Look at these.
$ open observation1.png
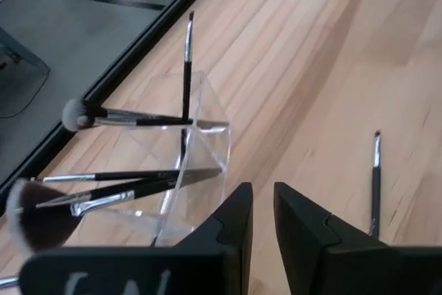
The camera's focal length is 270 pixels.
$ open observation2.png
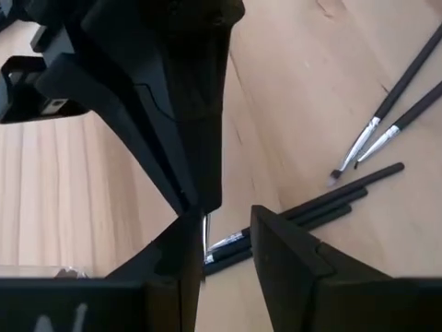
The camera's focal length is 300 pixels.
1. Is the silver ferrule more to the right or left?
Right
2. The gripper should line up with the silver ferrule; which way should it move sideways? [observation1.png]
Left
